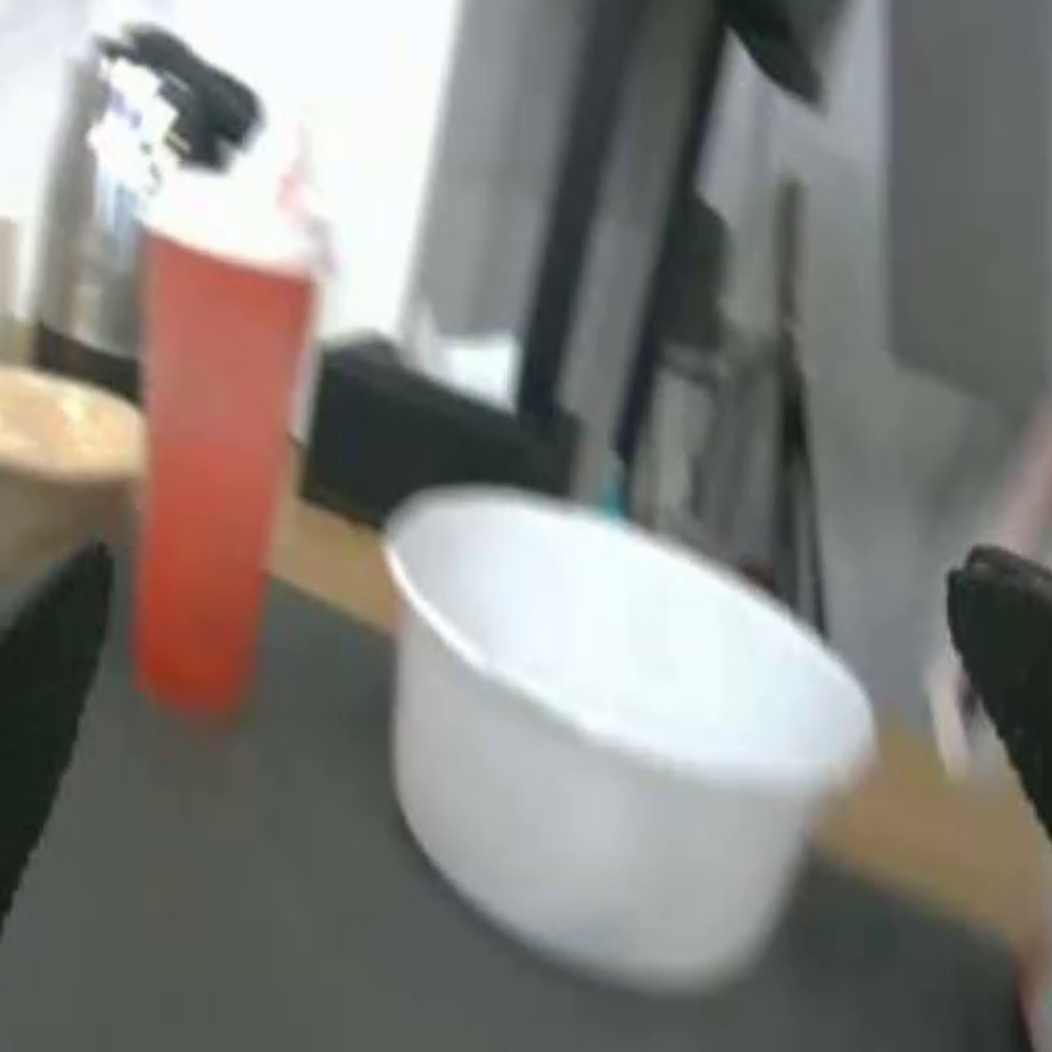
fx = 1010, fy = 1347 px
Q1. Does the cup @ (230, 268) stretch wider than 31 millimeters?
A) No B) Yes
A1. B

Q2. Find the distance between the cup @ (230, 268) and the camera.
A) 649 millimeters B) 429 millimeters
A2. B

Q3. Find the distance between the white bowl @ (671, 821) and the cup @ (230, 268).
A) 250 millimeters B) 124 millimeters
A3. A

